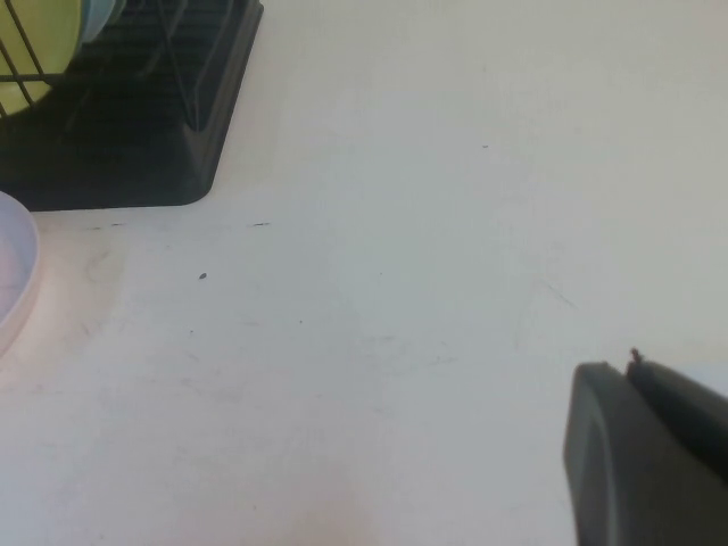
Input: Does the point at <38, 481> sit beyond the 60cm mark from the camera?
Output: nope
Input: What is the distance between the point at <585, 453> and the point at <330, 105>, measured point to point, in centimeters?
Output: approx. 39cm
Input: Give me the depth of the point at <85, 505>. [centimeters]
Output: approx. 25cm
